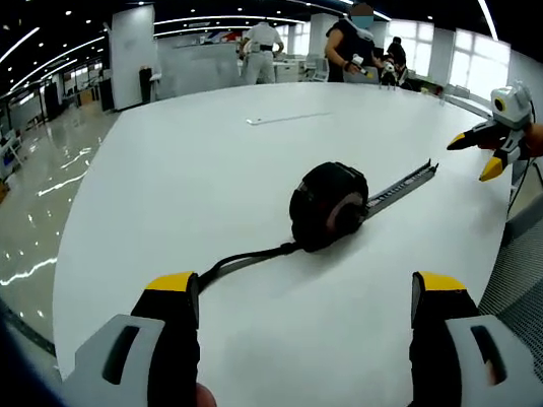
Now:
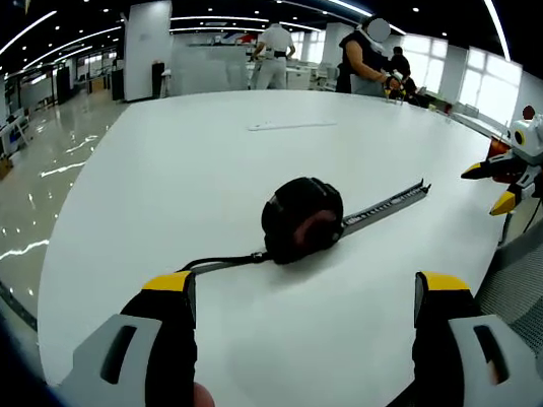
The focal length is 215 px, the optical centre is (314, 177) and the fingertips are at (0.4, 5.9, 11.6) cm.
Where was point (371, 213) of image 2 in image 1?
[388, 195]
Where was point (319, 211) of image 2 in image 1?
[347, 194]
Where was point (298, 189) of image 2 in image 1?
[327, 174]
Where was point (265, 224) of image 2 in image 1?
[293, 213]
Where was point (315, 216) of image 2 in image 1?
[344, 200]
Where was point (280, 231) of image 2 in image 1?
[310, 219]
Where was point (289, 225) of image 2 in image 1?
[321, 211]
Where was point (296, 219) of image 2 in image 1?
[327, 204]
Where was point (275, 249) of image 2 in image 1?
[304, 237]
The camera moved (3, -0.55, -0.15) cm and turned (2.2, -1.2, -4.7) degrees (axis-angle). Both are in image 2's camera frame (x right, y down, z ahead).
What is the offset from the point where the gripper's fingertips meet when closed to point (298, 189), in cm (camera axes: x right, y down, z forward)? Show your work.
Match in image 1: (327, 174)
Lens distortion: small
Corrected for the turn = (327, 174) rotated by (-2.2, 1.2, 4.7) degrees = (331, 184)
Shift in x = 331 − 298 = 33 px
Pixels from centre = 331 − 314 = 17 px
Depth = (focal length × move right − pixels from centre × move ahead) / shift = (215 × 3 − 17 × (-0.15)) / 33 = (645 − (-2.55)) / 33 = 647.55 / 33 = 19.6 cm
Right of the camera = (x − centre x) × depth / focal length = (298 − 314) × 19.6 / 215 = -1.5 cm
Down from the camera = (y − centre y) × depth / focal length = (189 − 177) × 19.6 / 215 = 1.1 cm
From the fingertips = (right, down, depth) − fingertips = (-1.5, 1.1, 19.6) − (0.4, 5.9, 11.6) = (-1.9, -4.8, 8.0) cm
Between the fingers? no
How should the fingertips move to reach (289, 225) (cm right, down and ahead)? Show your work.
Match in image 1: (321, 211)
Lens distortion: small
Corrected for the turn = (321, 211) rotated by (-2.2, 1.2, 4.7) degrees = (322, 220)
Shift in x = 322 − 289 = 33 px
Pixels from centre = 322 − 314 = 8 px
Depth = (focal length × move right − pixels from centre × move ahead) / shift = (215 × 3 − 8 × (-0.15)) / 33 = (645 − (-1.2)) / 33 = 646.2 / 33 = 19.6 cm
Right of the camera = (x − centre x) × depth / focal length = (289 − 314) × 19.6 / 215 = -2.3 cm
Down from the camera = (y − centre y) × depth / focal length = (225 − 177) × 19.6 / 215 = 4.4 cm
From the fingertips = (right, down, depth) − fingertips = (-2.3, 4.4, 19.6) − (0.4, 5.9, 11.6) = (-2.7, -1.5, 8.0) cm
Between the fingers? no
